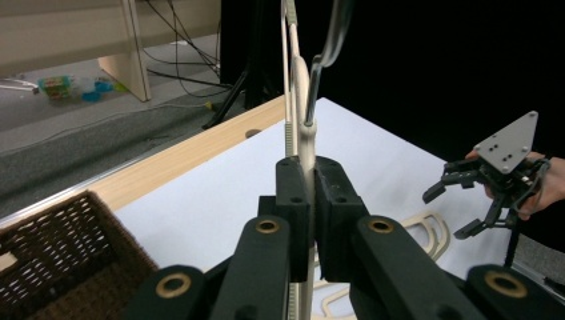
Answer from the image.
Question: For this image, determine the depth of the surface at (219, 118).
Answer: 1.57 m

Question: Give me the direct distance from the surface at (93, 136) to the surface at (355, 126).
Answer: 1.36 m

Question: how about the surface at (161, 248), is it farther than 0.7 m from the camera
Yes or no?
Answer: no

Question: How much further from the camera does the surface at (151, 131) appear to be than the surface at (436, 126)?
Answer: 0.49 m

Question: From the camera's point of view, is the surface at (93, 136) more than 3.2 m away? Yes or no?
Answer: no

Question: Compared with the surface at (137, 44), is the surface at (355, 126) farther from the camera? Yes or no?
Answer: no

Question: What distance is there between the surface at (436, 126) and the surface at (219, 118)?
Answer: 1.05 m

